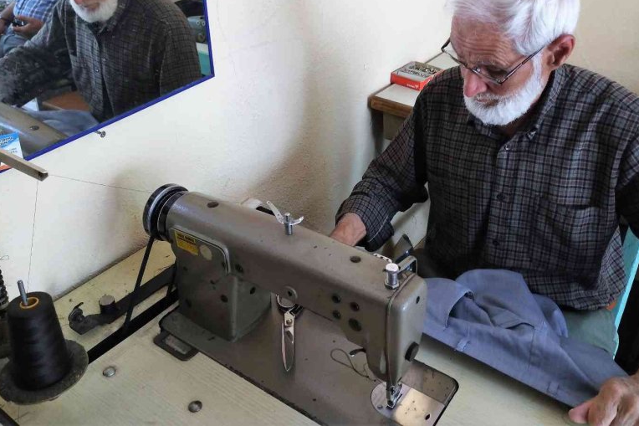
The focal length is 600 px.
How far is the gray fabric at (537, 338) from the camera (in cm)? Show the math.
Edge pixels: (428, 278), (623, 375)
True size ~ 37.7 cm
Size in the image = sqrt((623 - 428)**2 + (375 - 278)**2) = 218 px
Distance from the camera = focal length * true size / size in the image = 600 * 37.7 / 218 = 103.8 cm
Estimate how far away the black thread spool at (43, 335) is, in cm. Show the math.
Edge pixels: (19, 296), (43, 389)
True size ~ 14.3 cm
Size in the image = sqrt((43 - 19)**2 + (389 - 296)**2) = 96 px
Distance from the camera = focal length * true size / size in the image = 600 * 14.3 / 96 = 89.4 cm
